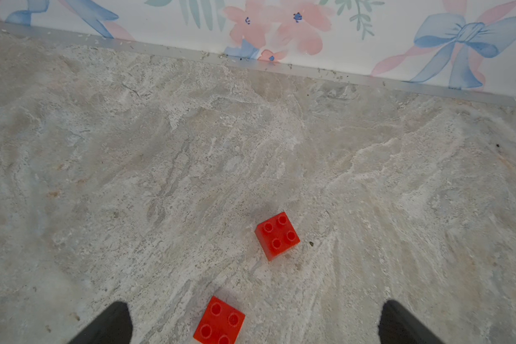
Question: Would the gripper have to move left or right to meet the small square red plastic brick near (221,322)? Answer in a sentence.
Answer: For alignment with the small square red plastic brick near (221,322), the direction of travel is left.

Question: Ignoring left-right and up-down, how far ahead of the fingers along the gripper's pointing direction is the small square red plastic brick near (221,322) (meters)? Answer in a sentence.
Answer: The fingertips would draw even with the small square red plastic brick near (221,322) after a forward move of 0.082 metres.

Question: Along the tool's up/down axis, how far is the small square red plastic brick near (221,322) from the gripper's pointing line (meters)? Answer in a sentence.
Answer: Looking through the wrist camera, the vertical separation between the gripper's forward line and the small square red plastic brick near (221,322) is 0.128 metres down.

